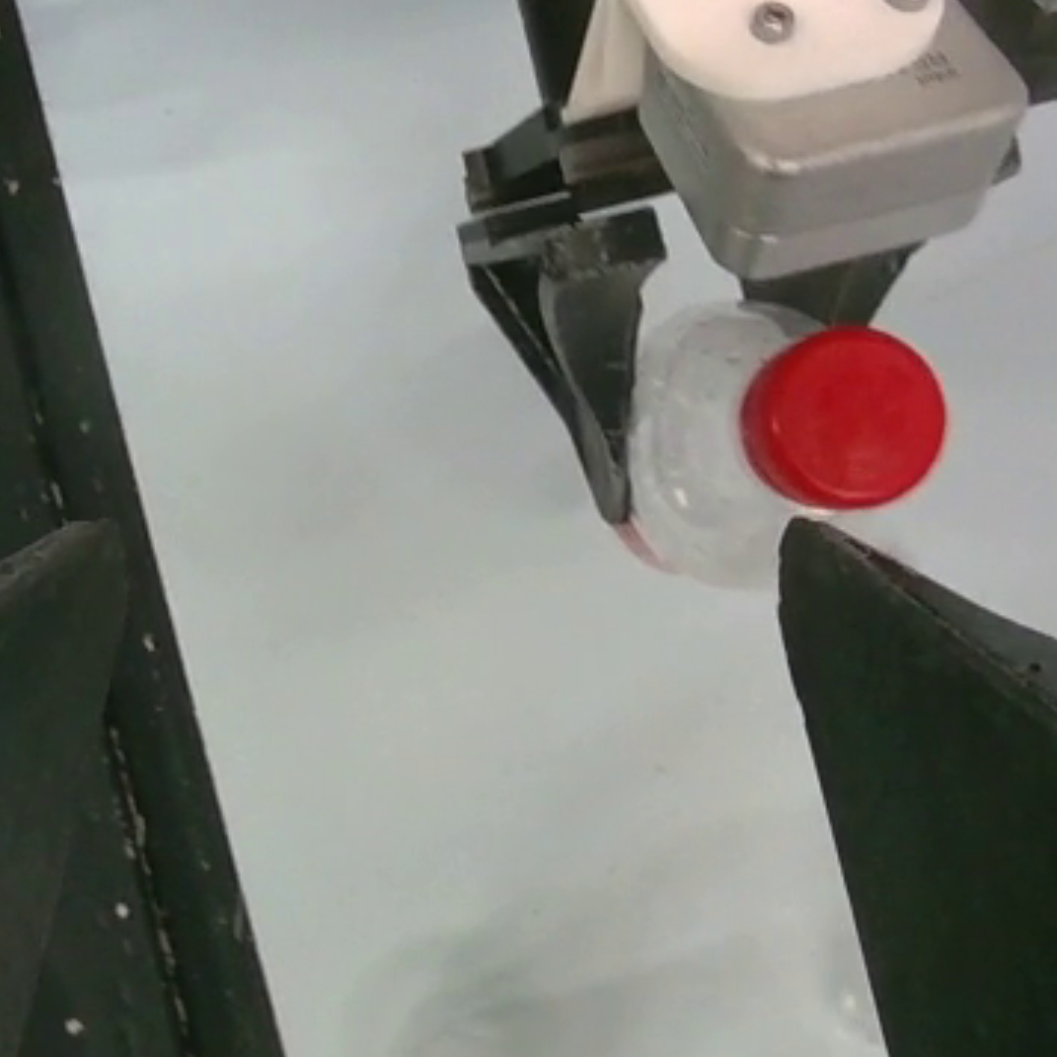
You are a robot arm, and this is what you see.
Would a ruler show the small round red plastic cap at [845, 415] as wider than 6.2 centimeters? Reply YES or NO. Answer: NO.
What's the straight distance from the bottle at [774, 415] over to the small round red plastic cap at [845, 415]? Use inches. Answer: 0.4 inches or so.
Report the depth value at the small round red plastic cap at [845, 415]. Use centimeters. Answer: 18.5 centimeters.
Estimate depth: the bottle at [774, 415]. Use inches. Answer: The bottle at [774, 415] sits about 7.4 inches away.
